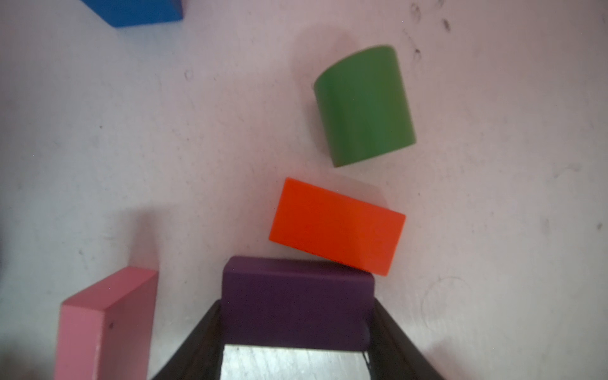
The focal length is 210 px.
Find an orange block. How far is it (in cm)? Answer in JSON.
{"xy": [328, 224], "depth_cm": 8.6}
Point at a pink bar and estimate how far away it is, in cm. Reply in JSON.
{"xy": [106, 317], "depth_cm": 7.2}
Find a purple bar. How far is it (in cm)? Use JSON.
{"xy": [294, 304], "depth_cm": 8.2}
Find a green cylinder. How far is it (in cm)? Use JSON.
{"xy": [359, 92], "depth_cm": 6.8}
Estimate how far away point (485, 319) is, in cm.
10.3
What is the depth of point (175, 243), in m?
0.098
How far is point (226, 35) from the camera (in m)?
0.092
